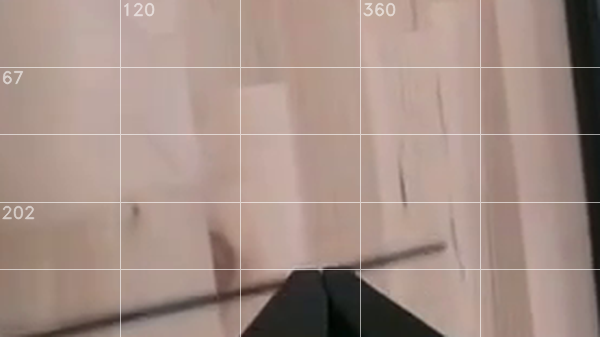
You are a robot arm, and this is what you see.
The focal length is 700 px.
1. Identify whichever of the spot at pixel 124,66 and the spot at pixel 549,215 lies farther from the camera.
spot at pixel 549,215
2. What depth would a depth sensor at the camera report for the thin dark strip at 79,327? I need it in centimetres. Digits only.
22.9
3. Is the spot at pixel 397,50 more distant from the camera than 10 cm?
yes
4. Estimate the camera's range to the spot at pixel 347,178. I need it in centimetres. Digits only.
28.5
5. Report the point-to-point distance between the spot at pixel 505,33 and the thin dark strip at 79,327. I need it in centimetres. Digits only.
22.9
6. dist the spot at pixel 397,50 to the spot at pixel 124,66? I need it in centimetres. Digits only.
11.9
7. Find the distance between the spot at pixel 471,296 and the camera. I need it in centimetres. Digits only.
31.9
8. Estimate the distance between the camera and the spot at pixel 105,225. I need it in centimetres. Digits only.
23.2
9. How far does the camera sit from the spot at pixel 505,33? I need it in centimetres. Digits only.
33.2
